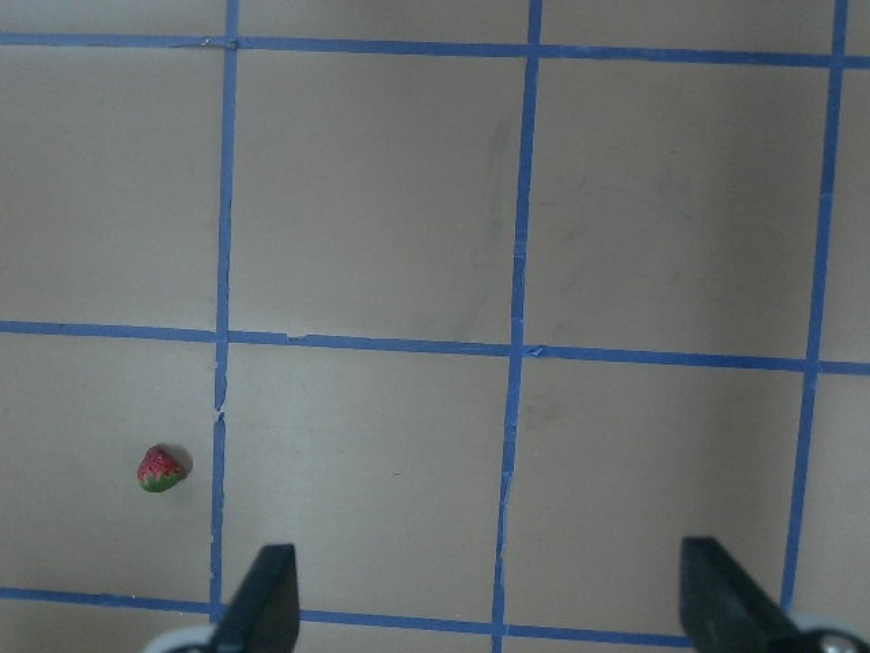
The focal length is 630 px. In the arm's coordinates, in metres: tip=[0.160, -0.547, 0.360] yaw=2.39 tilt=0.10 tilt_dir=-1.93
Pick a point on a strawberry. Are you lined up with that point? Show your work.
Strawberry: at (158, 472)
Going straight down, the gripper lands at: (474, 392)
Error right in the picture: about -0.258 m
Error up in the picture: about -0.058 m
Picture right, in the arm's axes = (cos(yaw), sin(yaw)) = (cos(2.39), sin(2.39)) = (-0.731, 0.683)
Picture up, in the arm's axes = (-sin(yaw), cos(yaw)) = (-0.683, -0.731)
Move = error right * picture right + error up * picture up = -0.258 * (-0.731, 0.683) + (-0.058) * (-0.683, -0.731) = (0.228, -0.134) m
Goal = tip + move = (0.160, -0.547) + (0.228, -0.134) = (0.388, -0.681) m
Distance to move = sqrt(0.228^2 + (-0.134)^2) = 0.264 m
Lined up (within 0.02 m)? 0.264 >= 0.02, so no
